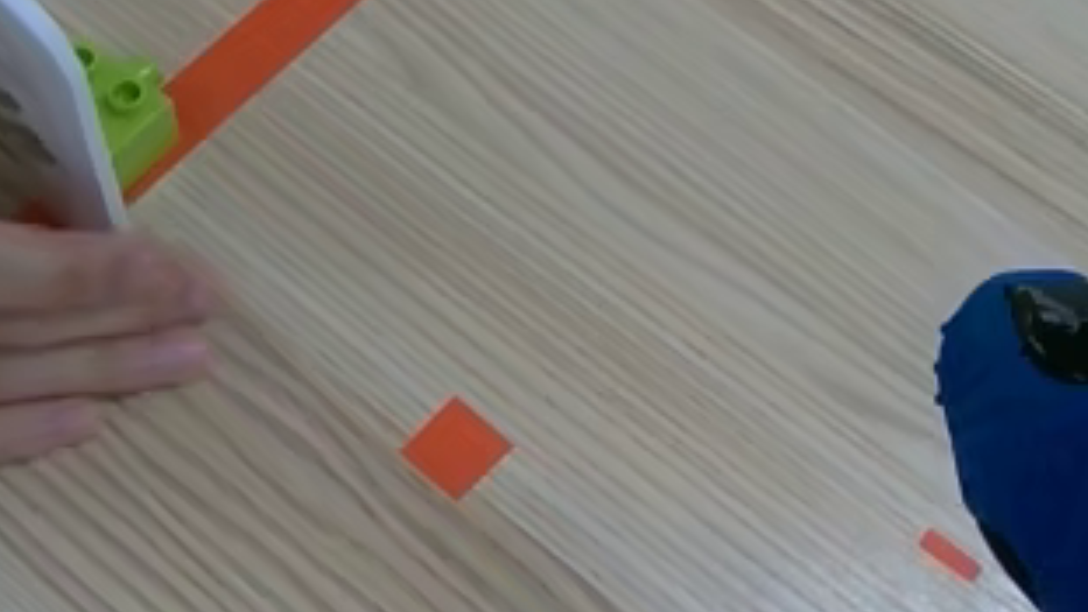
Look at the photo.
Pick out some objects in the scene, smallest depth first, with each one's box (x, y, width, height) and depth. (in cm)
orange tape strip: [402, 399, 109, 101]; 33.2 cm
green toy brick: [77, 42, 101, 150]; 34.3 cm

